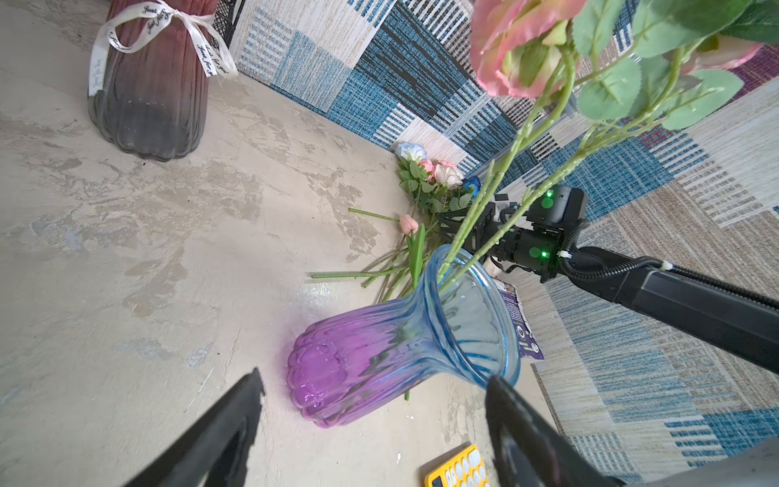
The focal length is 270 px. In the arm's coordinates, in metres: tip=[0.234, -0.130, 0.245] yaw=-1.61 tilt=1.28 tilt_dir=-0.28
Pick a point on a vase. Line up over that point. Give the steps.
Vase: at (369, 352)
Going straight down, the gripper lands at: (197, 456)
Gap right in the picture ≈ 0.076 m
Gap up in the picture ≈ 0.059 m
Picture right, in the arm's axes = (cos(yaw), sin(yaw)) = (cos(-1.61), sin(-1.61)) = (-0.039, -0.999)
Picture up, in the arm's axes = (-sin(yaw), cos(yaw)) = (0.999, -0.039)
Move = gap right × picture right + gap up × picture up = 0.076 × (-0.039, -0.999) + 0.059 × (0.999, -0.039) = (0.056, -0.078) m
Goal = tip + move = (0.234, -0.130) + (0.056, -0.078) = (0.290, -0.208) m
Distance to move = √(0.056² + (-0.078)²) = 0.096 m
Lined up before the move (within 0.02 m)? 0.096 ≥ 0.02, so no
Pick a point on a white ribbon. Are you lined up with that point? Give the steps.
White ribbon: at (217, 63)
Going straight down, the gripper lands at: (197, 456)
Gap right in the picture ≈ -0.120 m, ignoring height (the point only appears right of the landing spot because of the viewpoint)
Gap up in the picture ≈ 0.258 m
Picture right, in the arm's axes = (cos(yaw), sin(yaw)) = (cos(-1.61), sin(-1.61)) = (-0.039, -0.999)
Picture up, in the arm's axes = (-sin(yaw), cos(yaw)) = (0.999, -0.039)
Move = gap right × picture right + gap up × picture up = -0.120 × (-0.039, -0.999) + 0.258 × (0.999, -0.039) = (0.262, 0.110) m
Goal = tip + move = (0.234, -0.130) + (0.262, 0.110) = (0.496, -0.020) m
Distance to move = √(0.262² + 0.110²) = 0.284 m
Lined up (within 0.02 m)? 0.284 ≥ 0.02, so no
